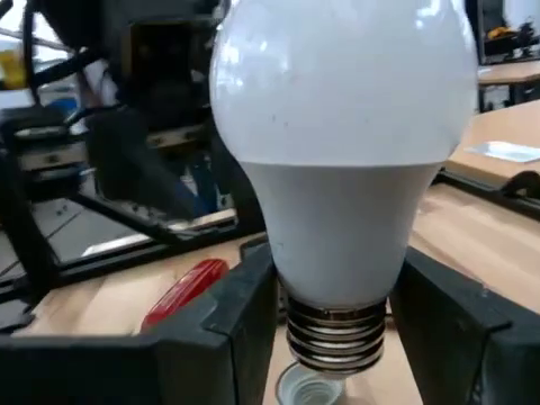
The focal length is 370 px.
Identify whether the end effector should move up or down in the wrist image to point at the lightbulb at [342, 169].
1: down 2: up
2
